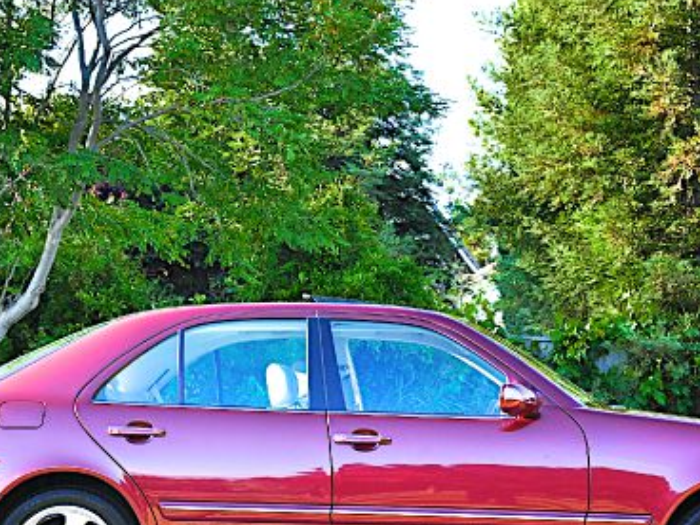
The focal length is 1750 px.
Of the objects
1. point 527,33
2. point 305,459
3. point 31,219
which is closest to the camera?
point 305,459

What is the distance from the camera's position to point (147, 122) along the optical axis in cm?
1778

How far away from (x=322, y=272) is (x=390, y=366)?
12931 mm

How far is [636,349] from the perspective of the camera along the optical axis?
20.3 metres

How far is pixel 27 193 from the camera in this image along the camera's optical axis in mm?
16162

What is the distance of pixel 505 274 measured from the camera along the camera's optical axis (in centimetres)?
3464

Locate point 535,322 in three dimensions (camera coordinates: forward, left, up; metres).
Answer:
(28.87, -3.06, -0.99)

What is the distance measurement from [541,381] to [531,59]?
18.0 m

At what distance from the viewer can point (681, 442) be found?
8.39 metres

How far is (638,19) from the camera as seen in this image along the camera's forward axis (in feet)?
77.9

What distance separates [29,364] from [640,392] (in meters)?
10.1

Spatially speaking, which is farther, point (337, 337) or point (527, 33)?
point (527, 33)

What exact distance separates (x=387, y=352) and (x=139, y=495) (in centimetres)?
140

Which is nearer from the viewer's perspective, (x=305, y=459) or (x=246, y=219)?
(x=305, y=459)

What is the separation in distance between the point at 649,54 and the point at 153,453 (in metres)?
17.0

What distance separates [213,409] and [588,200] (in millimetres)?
17646

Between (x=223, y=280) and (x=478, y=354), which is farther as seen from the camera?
(x=223, y=280)

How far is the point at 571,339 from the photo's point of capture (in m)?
17.6

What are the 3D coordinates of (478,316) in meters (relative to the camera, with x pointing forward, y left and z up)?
(18.33, -1.35, -0.57)

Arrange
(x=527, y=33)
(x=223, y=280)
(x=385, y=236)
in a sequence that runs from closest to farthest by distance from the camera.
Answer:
(x=223, y=280) < (x=527, y=33) < (x=385, y=236)

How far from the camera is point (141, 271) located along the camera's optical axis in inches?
915

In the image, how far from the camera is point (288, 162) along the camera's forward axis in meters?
17.2

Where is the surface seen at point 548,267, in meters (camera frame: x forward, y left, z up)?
(27.42, -3.12, -0.07)
